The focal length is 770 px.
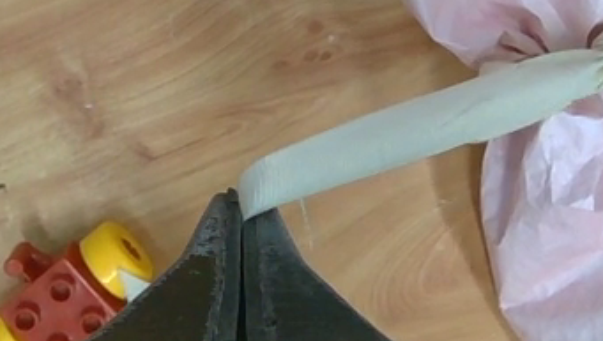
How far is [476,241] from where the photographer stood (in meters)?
0.307

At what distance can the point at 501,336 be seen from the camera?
0.318 m

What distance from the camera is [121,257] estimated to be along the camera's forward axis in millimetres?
264

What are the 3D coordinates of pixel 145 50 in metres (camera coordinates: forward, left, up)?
(0.272, 0.057, 0.044)

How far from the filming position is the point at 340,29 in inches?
11.03

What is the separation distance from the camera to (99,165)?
11.00 inches

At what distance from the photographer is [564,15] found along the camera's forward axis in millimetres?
222

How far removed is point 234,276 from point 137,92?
0.607 feet

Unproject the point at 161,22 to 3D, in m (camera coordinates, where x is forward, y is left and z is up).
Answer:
(0.271, 0.051, 0.054)

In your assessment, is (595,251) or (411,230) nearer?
(595,251)

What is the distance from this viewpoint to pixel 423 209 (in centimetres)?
30.1

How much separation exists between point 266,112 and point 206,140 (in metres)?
0.025

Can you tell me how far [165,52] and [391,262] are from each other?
0.391 ft

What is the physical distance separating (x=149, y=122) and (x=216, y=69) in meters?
0.032

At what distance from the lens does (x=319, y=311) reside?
0.091 m

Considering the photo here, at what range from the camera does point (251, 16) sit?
27.5 centimetres

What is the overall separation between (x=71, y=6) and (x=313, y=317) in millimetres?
209

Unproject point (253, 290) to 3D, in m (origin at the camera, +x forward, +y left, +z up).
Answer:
(0.098, 0.006, -0.015)

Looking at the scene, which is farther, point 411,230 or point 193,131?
point 411,230

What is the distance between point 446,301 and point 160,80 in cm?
14.2
